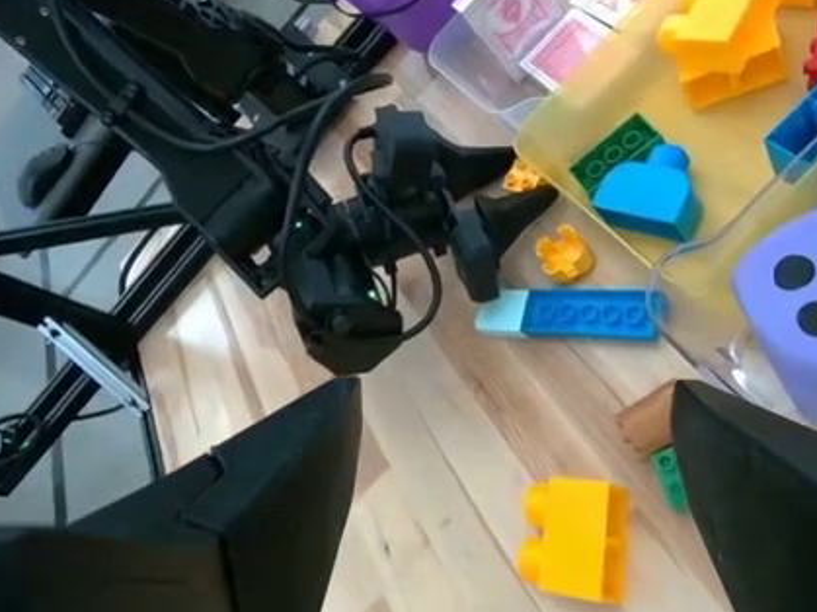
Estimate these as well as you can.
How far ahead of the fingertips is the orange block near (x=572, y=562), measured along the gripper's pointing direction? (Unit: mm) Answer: 179 millimetres
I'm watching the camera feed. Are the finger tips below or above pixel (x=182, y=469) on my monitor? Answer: above
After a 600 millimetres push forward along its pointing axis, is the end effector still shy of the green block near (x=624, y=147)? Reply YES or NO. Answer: NO
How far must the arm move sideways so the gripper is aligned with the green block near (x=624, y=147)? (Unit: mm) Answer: right: 106 millimetres
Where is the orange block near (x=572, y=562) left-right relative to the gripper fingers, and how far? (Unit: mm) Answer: right: 52 millimetres
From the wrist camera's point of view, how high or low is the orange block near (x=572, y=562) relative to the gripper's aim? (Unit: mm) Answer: down: 205 millimetres
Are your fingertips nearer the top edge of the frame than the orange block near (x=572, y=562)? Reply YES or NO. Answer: YES
